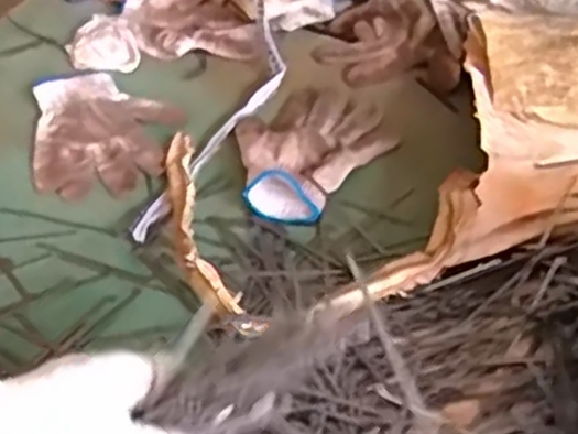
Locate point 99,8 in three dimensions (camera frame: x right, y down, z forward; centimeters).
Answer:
(-22.8, -25.1, 98.2)

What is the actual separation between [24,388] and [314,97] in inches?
19.92

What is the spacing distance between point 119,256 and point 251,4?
0.354m

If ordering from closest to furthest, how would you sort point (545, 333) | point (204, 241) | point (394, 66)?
point (545, 333)
point (204, 241)
point (394, 66)

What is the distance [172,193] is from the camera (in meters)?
0.712

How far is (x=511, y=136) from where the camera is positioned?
71.7 cm

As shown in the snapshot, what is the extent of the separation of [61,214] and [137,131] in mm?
117

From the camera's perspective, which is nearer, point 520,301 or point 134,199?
point 520,301

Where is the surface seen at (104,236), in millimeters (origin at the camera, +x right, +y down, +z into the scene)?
(-155, 16, 685)

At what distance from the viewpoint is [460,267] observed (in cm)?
63.0

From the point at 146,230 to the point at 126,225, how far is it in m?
0.025

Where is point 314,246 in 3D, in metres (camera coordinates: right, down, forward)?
(0.021, 0.024, 0.680)

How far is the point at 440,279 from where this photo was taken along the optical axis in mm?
629

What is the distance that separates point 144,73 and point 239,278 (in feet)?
1.054

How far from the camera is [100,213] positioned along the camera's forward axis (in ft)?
2.322

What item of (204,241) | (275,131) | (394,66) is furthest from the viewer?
(394,66)

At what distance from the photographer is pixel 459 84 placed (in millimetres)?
826

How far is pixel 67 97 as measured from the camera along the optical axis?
0.811 m

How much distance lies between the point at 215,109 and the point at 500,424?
0.414 metres

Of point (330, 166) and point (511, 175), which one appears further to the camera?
point (330, 166)

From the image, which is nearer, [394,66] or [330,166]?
[330,166]

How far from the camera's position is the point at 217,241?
2.241 ft

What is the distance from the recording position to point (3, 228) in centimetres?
69.8
